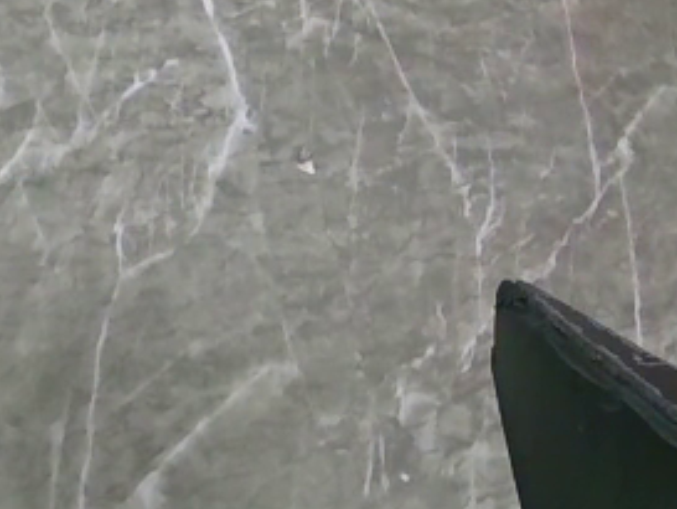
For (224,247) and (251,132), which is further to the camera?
(251,132)

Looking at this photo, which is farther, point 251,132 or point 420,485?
point 251,132

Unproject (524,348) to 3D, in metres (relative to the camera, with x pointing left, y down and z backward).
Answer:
(-0.025, 0.013, -0.138)

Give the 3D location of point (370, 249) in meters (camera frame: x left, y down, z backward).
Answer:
(-0.016, -0.003, -0.496)

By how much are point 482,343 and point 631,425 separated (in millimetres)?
408

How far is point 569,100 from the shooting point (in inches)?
24.41

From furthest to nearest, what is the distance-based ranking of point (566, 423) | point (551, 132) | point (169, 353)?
1. point (551, 132)
2. point (169, 353)
3. point (566, 423)

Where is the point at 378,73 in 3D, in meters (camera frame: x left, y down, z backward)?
(-0.022, -0.103, -0.550)

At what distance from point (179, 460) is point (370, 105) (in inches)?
9.06

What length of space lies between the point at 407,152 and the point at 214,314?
0.158 metres

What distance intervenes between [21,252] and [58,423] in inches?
2.95

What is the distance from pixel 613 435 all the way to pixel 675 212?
54.9 centimetres

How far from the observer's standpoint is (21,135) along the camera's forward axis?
16.83 inches

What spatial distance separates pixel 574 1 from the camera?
0.669 meters

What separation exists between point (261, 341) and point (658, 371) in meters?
0.343

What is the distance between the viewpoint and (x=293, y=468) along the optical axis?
42.6cm

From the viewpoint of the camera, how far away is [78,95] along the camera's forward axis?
450 millimetres

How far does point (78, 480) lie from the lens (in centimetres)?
38.0

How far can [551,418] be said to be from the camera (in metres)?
0.125

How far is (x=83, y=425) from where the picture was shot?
0.389m

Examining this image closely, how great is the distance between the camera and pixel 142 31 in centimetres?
48.4

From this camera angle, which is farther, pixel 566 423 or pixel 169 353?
pixel 169 353

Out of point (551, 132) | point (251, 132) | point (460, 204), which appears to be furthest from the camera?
point (551, 132)
